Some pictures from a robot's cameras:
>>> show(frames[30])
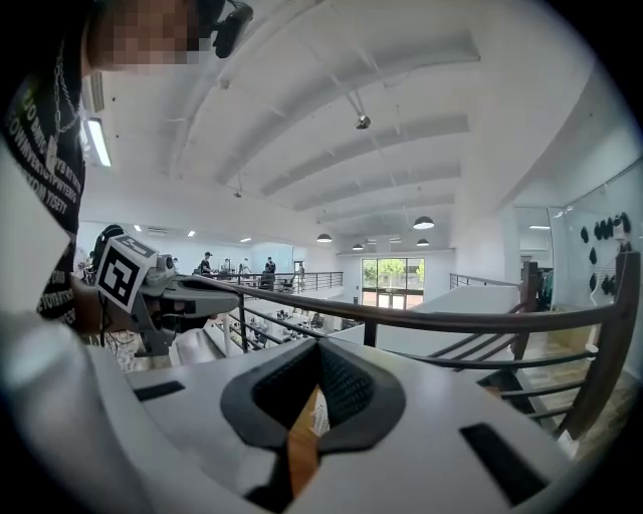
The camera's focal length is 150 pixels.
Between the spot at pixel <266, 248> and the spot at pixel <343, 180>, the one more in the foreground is the spot at pixel <343, 180>.
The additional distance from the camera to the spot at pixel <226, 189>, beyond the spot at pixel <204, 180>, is 0.7 m.
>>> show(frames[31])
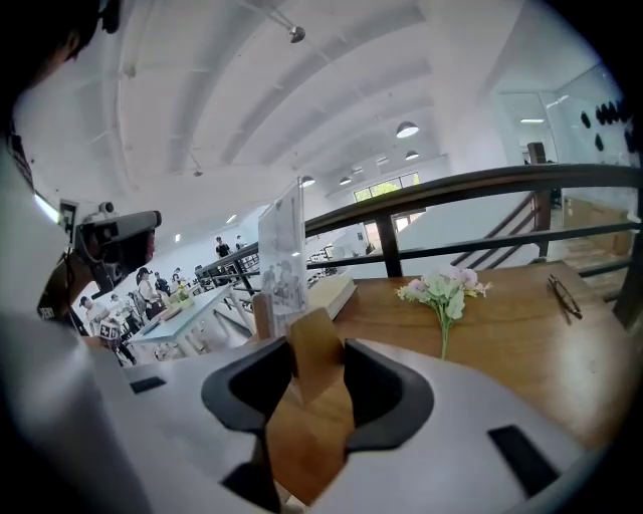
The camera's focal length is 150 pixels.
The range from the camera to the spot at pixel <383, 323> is 0.3 m.
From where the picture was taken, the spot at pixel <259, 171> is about 4.5 m away.
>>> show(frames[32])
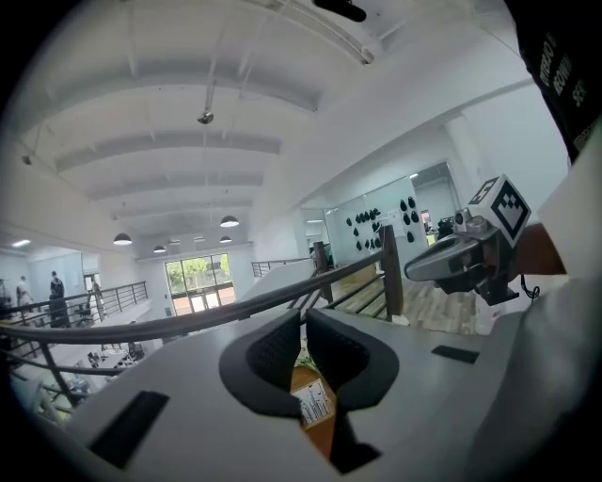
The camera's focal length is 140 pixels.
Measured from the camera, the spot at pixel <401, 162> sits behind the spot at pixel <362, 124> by 0.5 m.
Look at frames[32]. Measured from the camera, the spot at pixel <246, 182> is 4.1 m away.
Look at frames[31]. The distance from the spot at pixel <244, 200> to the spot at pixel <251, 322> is 4.4 m.
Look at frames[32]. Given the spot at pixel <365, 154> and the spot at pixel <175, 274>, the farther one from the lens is the spot at pixel <175, 274>.
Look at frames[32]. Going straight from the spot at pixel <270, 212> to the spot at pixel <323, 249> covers 2.3 m.
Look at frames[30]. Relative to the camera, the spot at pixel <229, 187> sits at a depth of 3.6 m.
